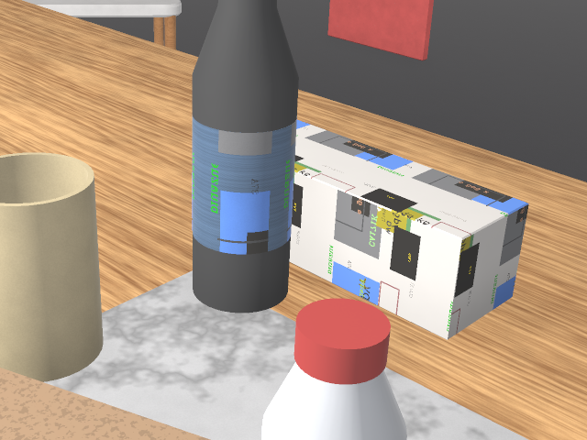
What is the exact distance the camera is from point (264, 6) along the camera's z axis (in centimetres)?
47.6

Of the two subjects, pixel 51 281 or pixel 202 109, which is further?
pixel 202 109

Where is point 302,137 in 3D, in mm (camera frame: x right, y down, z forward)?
(6, -58, 625)

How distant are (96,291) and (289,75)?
15.6cm

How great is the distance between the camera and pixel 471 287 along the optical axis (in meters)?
0.523

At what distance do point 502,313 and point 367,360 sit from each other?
0.977 feet

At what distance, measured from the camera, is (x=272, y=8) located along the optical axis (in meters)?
0.482

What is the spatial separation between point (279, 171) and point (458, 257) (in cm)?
11.1

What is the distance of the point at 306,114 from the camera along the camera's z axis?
0.871 meters

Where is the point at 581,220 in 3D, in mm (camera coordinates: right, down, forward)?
(218, 0, 681)

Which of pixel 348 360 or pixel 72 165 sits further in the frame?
pixel 72 165

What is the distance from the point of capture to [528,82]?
3304 mm

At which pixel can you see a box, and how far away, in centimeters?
[403,232], 52.2 centimeters

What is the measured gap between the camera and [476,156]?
31.15 inches

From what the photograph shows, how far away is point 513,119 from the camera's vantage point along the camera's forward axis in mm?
2914

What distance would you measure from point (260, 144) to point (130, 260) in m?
0.149

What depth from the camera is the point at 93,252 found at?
46.6cm

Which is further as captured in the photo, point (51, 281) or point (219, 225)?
point (219, 225)
